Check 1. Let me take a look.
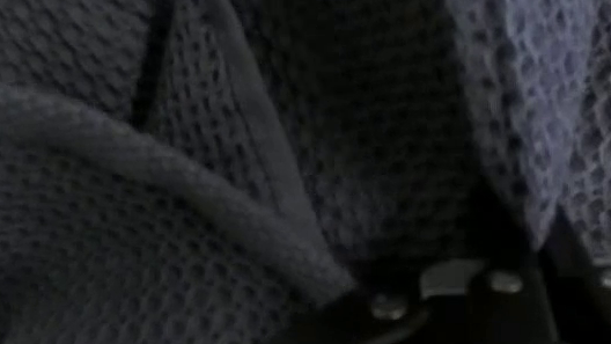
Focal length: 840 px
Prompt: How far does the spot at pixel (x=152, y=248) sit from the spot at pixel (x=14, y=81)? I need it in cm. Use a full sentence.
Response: The estimated distance from the spot at pixel (x=152, y=248) to the spot at pixel (x=14, y=81) is 5.5 cm.

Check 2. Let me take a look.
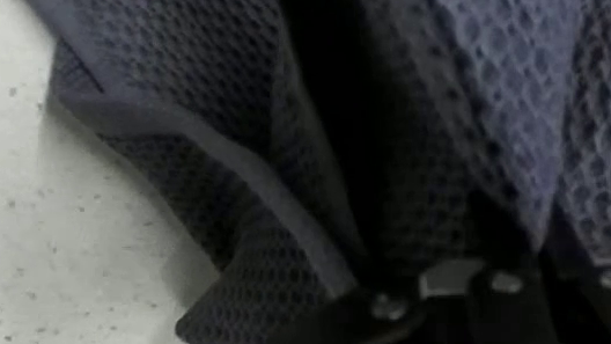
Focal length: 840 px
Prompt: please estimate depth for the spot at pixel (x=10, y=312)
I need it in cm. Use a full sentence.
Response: Relative to the camera, the spot at pixel (x=10, y=312) sits at a depth of 32.2 cm.

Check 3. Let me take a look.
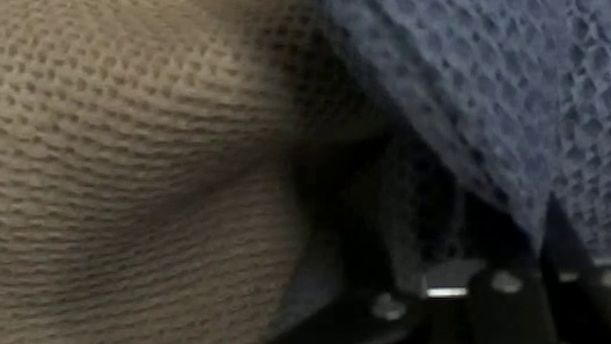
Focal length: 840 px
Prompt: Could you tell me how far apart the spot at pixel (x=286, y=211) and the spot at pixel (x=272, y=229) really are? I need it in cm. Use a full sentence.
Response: The 3D distance between the spot at pixel (x=286, y=211) and the spot at pixel (x=272, y=229) comes to 0.7 cm.

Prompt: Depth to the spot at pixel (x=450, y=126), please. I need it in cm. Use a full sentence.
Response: The spot at pixel (x=450, y=126) appears at a camera distance of 13.9 cm.

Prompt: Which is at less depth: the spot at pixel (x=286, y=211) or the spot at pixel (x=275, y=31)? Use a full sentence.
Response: Of the spot at pixel (x=286, y=211) and the spot at pixel (x=275, y=31), nearest the camera position is the spot at pixel (x=275, y=31).

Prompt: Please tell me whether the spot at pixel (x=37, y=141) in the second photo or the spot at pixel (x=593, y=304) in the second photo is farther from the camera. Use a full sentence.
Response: Out of the spot at pixel (x=37, y=141) in the second photo and the spot at pixel (x=593, y=304) in the second photo, the one further from the camera is the spot at pixel (x=37, y=141) in the second photo.

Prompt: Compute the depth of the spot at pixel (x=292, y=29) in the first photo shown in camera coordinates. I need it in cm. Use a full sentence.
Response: The camera's distance to the spot at pixel (x=292, y=29) in the first photo shown comes out to 17.8 cm.

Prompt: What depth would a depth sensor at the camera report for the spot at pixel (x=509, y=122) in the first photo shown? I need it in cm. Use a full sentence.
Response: The camera sees the spot at pixel (x=509, y=122) in the first photo shown at a depth of 13.8 cm.

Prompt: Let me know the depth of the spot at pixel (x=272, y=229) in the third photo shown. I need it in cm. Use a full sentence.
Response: In camera coordinates, the spot at pixel (x=272, y=229) in the third photo shown has a depth of 24.9 cm.

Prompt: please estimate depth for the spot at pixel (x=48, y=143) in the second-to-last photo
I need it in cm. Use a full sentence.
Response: The camera sees the spot at pixel (x=48, y=143) in the second-to-last photo at a depth of 30.4 cm.

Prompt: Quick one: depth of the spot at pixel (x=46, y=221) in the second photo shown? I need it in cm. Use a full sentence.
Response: In camera coordinates, the spot at pixel (x=46, y=221) in the second photo shown has a depth of 31.2 cm.

